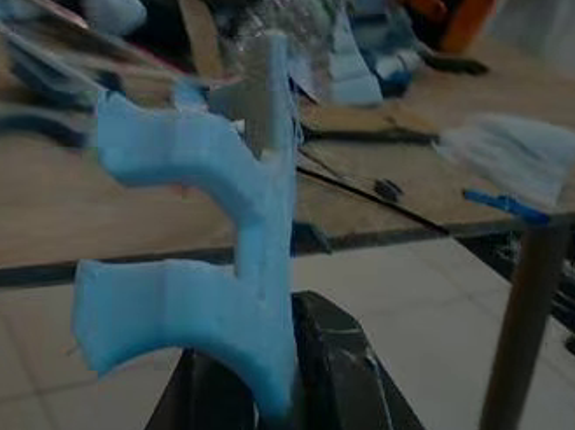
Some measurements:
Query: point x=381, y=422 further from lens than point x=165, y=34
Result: no
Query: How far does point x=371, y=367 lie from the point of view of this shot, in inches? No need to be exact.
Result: 3 inches
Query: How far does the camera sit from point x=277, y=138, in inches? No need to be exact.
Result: 4 inches
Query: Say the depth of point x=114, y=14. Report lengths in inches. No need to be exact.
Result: 21 inches
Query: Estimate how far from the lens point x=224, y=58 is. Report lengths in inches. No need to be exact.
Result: 22 inches
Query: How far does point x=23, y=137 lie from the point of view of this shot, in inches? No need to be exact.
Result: 16 inches
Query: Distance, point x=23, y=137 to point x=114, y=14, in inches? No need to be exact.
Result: 7 inches
